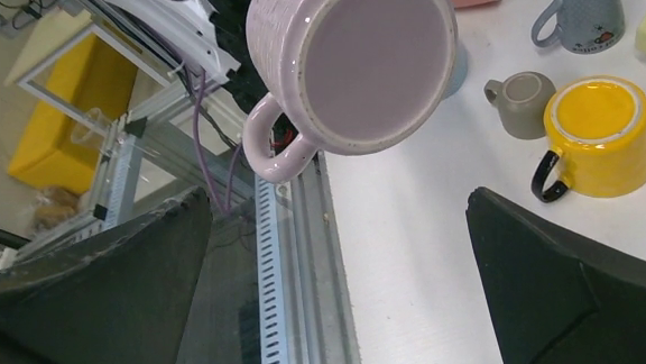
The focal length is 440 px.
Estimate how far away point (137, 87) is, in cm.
295.9
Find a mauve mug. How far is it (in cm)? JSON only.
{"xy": [350, 29], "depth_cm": 20.1}
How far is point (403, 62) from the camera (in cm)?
22.5
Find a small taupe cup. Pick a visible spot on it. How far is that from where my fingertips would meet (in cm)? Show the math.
Where the fingertips would meet: pixel (339, 194), depth: about 14.9 cm
Small taupe cup: pixel (519, 99), depth: about 46.0 cm
Ahead = object depth - fingertip depth = 46.0 - 14.9 = 31.1 cm
Right of the fingertips: about 18.7 cm
Down from the fingertips: about -6.3 cm
Distance = sqrt(ahead^2 + right^2 + down^2) = sqrt(31.1^2 + 18.7^2 + (-6.3)^2) = 36.8 cm
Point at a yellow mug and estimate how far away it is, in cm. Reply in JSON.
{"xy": [597, 117], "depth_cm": 37.4}
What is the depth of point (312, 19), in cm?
18.8
